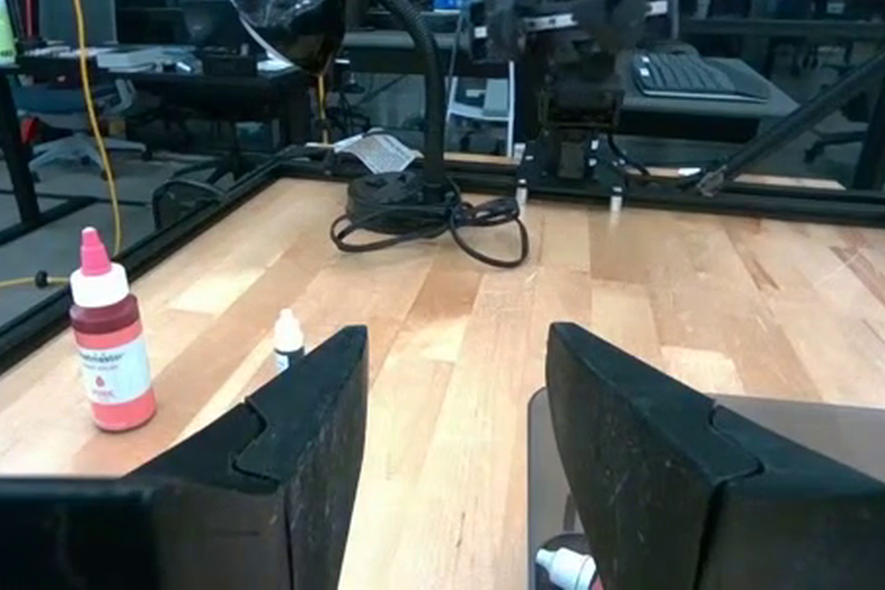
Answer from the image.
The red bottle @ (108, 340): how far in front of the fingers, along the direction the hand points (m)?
0.207 m
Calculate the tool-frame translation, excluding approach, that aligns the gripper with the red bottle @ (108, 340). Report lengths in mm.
left 173 mm / down 110 mm
